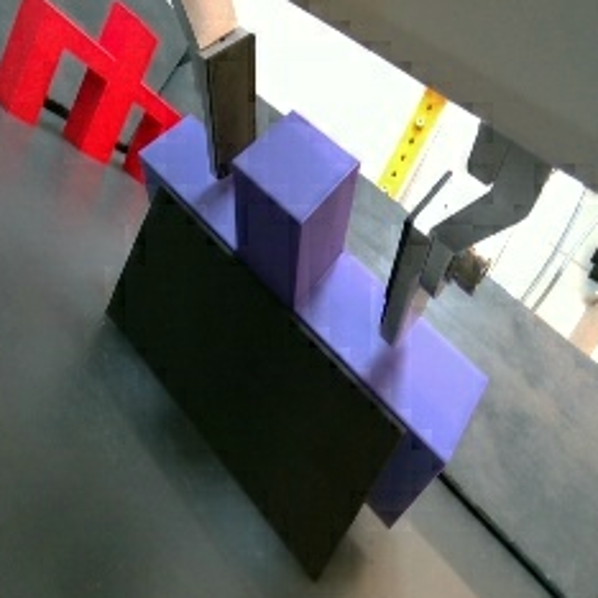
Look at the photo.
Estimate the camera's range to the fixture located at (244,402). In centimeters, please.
14.6 centimeters
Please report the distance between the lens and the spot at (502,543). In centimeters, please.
31.8 centimeters
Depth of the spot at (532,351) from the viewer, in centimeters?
40.5 centimeters
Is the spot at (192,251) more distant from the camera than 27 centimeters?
No
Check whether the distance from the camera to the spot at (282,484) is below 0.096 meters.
No
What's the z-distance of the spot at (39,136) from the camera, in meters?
0.296 meters
